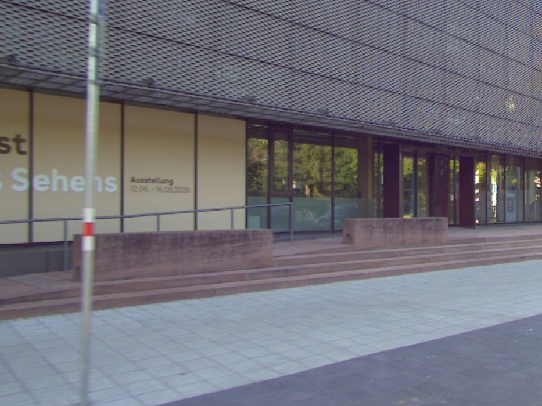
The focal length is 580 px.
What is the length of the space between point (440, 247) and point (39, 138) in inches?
326

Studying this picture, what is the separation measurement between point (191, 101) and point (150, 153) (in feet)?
5.36

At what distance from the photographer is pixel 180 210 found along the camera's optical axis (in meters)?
11.5

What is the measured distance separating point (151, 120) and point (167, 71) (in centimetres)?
115

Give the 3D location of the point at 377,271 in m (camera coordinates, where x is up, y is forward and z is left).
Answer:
(-1.23, 10.61, -2.00)

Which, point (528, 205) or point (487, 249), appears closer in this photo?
point (487, 249)

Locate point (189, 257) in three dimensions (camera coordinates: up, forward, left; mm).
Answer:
(-826, 9443, 1249)

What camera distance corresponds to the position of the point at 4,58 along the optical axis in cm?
863

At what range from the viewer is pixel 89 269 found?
865 centimetres

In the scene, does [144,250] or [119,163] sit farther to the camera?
[119,163]

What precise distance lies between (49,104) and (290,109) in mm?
4306

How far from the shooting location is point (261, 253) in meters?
10.1

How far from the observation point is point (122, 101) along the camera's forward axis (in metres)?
12.2

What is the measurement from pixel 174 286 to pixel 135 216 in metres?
3.49

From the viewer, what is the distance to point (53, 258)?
10.2 m

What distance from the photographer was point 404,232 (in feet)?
41.3

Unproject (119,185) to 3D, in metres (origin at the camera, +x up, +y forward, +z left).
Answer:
(0.33, 11.73, 2.84)

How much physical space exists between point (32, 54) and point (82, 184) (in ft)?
7.86

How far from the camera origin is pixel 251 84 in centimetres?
1264

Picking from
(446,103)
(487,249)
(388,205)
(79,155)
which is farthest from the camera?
(446,103)

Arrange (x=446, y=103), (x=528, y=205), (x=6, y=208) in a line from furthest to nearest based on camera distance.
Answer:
(x=528, y=205) > (x=446, y=103) > (x=6, y=208)

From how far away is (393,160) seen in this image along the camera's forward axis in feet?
52.4

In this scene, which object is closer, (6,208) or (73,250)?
(73,250)
